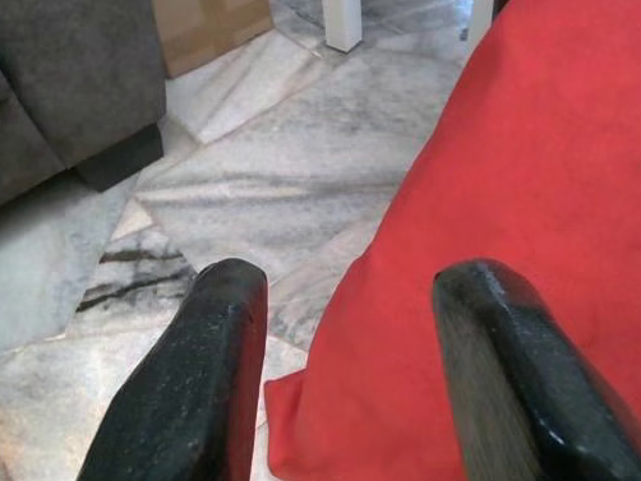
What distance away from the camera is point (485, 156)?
0.295 m

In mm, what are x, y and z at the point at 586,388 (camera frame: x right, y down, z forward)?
(32, 18, 62)

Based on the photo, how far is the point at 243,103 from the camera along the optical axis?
889 mm

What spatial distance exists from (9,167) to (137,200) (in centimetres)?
17.6

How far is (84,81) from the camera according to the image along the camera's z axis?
25.91 inches

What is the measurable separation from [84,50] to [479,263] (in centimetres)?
66.6

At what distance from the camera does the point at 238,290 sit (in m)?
0.084

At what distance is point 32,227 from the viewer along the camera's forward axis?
2.543ft

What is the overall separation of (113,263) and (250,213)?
0.206 m

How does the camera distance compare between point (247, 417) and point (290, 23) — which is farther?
point (290, 23)

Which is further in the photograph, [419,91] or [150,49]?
[419,91]

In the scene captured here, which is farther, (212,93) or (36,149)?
(212,93)

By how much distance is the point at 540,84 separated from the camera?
0.273m

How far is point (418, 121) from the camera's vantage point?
824 millimetres

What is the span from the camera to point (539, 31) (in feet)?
0.903

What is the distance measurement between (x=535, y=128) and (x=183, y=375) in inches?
10.18

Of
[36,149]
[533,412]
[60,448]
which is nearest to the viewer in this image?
[533,412]

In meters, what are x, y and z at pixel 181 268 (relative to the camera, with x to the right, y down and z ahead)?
(-0.190, 0.039, 0.708)

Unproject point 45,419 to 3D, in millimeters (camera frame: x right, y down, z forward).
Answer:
(-324, 211, 600)

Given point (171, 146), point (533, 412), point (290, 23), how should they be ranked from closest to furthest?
point (533, 412), point (171, 146), point (290, 23)

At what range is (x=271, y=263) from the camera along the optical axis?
0.698 meters

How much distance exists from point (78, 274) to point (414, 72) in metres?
0.628

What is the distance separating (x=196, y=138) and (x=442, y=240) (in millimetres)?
625
